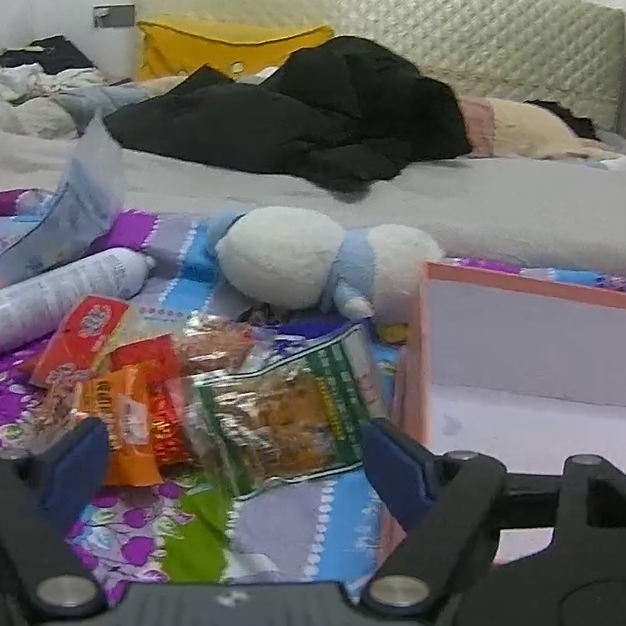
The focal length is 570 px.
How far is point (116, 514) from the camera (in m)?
0.352
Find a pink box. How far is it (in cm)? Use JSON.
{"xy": [533, 373], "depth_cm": 46.6}
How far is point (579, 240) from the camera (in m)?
0.664
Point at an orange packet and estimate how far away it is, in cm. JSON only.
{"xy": [113, 398], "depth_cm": 39.1}
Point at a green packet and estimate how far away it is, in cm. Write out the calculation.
Pixel: (283, 421)
Edges: (193, 447), (380, 388)
Apparent span = √((380 − 193)² + (447 − 388)²) = 196 px
Physical span ≈ 14.2 cm
Distance = focal length × physical span / apparent span = 570 × 14.2 / 196 = 41.3 cm
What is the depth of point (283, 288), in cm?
55.6
